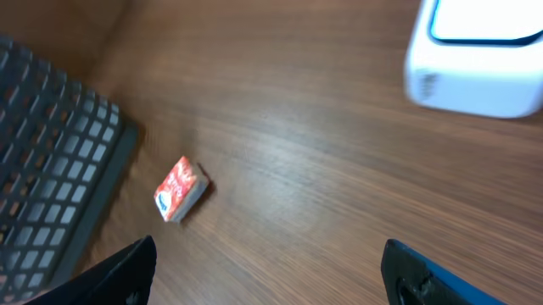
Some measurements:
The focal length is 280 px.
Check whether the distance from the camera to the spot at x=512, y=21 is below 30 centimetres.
yes
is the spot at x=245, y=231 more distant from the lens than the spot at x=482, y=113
yes
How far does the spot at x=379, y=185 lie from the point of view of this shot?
about 25.9 centimetres
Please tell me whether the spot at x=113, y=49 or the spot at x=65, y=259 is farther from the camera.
the spot at x=113, y=49
